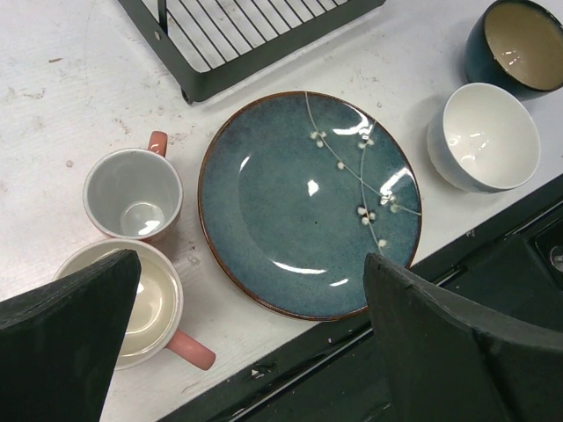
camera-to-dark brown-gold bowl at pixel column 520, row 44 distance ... 48.4 cm
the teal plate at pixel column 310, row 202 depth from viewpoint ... 36.2 cm
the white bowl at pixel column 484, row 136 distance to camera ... 44.2 cm
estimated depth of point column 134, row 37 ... 39.1 cm
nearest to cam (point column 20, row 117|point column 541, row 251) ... point column 20, row 117
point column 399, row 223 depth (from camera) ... 37.0 cm
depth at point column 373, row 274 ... 13.6 cm
